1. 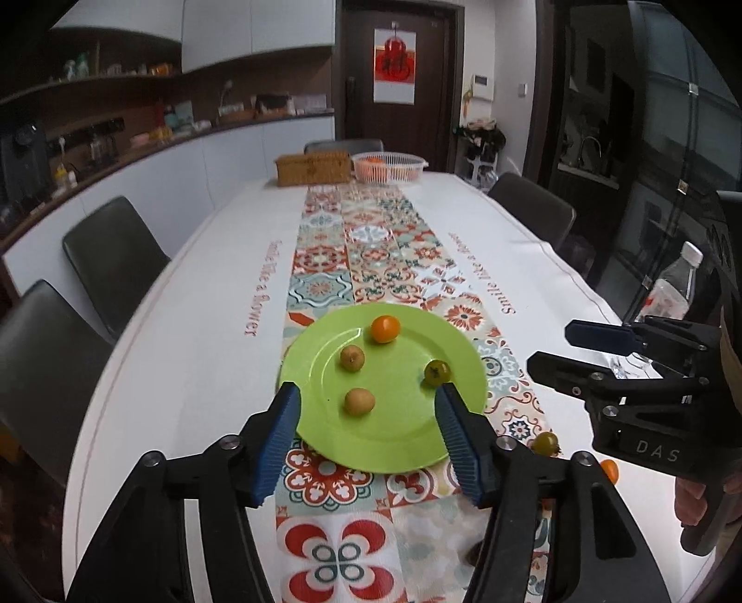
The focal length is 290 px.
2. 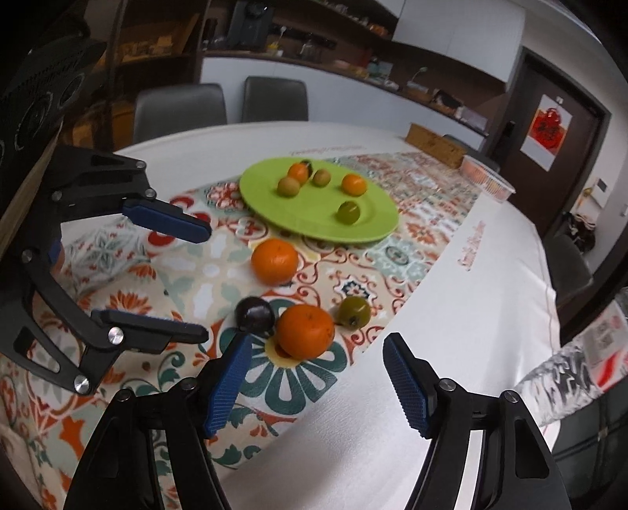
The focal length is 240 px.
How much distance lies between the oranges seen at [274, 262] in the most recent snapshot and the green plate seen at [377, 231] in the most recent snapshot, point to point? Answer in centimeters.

14

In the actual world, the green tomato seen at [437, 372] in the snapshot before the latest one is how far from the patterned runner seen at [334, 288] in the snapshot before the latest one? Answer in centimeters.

22

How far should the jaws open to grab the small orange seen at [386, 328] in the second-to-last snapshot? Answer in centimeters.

4

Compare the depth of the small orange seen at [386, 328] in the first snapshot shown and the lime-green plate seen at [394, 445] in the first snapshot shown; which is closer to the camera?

lime-green plate

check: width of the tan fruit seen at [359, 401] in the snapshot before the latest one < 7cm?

Yes.

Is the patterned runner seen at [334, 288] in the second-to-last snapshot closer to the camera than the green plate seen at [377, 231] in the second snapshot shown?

No.

